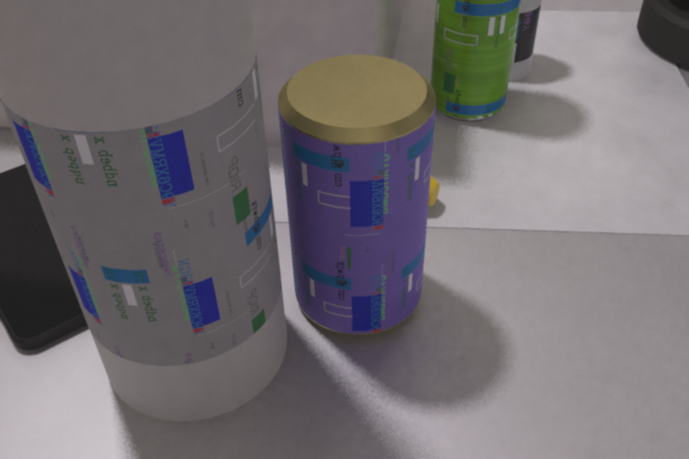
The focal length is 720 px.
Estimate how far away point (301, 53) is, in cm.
43.0
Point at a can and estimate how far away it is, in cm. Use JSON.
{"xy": [357, 188], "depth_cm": 29.3}
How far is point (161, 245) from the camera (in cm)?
25.4
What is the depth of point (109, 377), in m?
0.330
